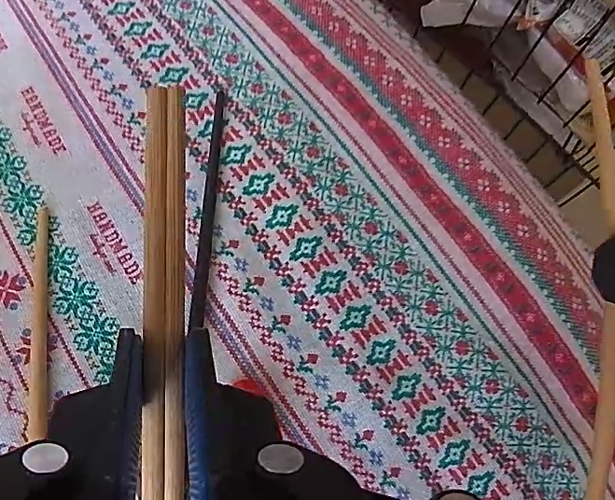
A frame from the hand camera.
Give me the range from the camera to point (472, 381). about 23.8cm
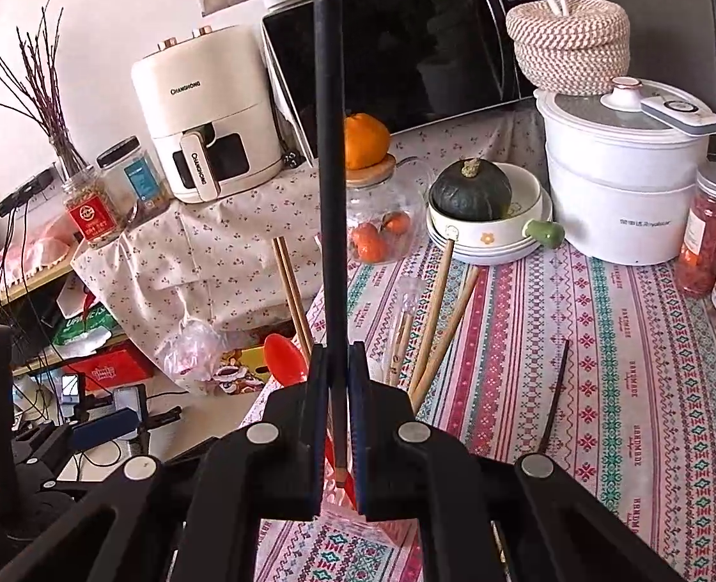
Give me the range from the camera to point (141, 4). about 59.1cm
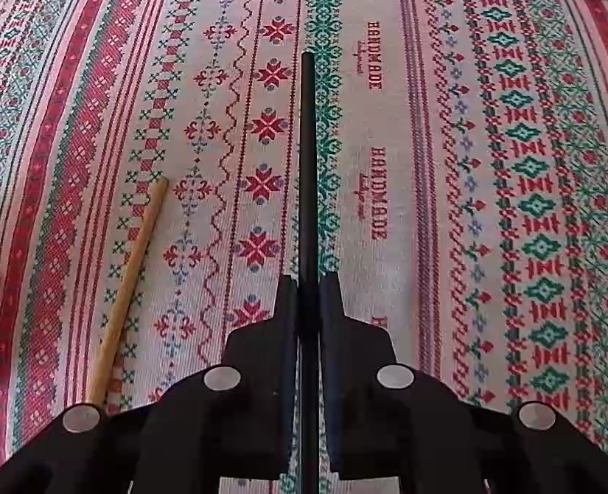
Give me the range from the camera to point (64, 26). about 23.5cm
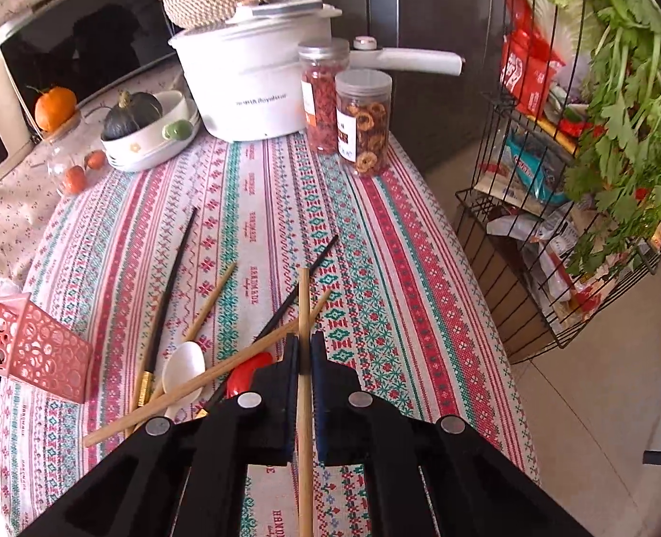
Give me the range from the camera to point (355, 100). about 25.7cm
